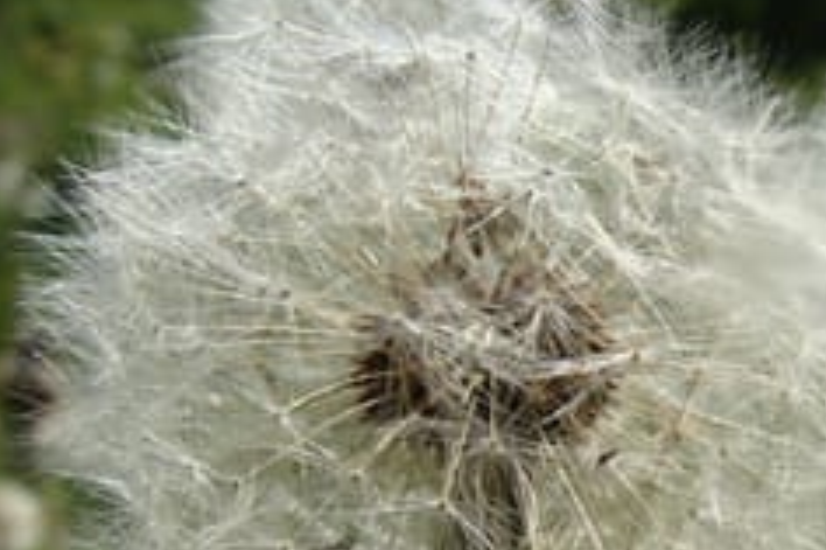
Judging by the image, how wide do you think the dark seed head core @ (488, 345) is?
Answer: 1.4 cm or so.
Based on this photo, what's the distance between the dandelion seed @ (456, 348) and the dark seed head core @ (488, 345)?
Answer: That's roughly 0.2 cm.
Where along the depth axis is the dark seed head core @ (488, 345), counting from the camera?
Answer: The dark seed head core @ (488, 345) sits about 17.8 cm away.
